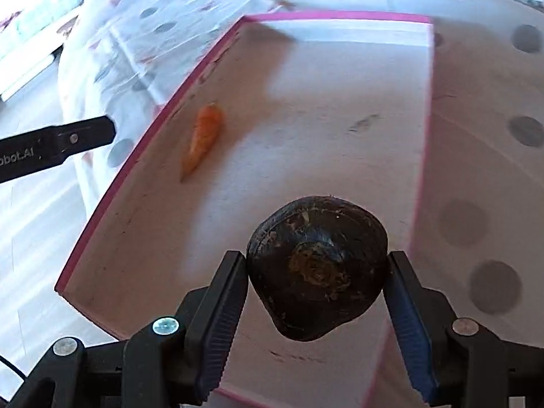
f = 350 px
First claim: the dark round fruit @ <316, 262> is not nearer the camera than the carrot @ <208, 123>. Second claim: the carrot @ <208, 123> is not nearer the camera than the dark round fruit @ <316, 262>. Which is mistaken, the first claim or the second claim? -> The first claim
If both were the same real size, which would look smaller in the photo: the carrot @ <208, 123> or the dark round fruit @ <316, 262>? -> The carrot
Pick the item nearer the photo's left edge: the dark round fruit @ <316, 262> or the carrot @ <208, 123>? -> The carrot
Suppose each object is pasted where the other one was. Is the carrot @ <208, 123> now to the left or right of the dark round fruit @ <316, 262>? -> Right
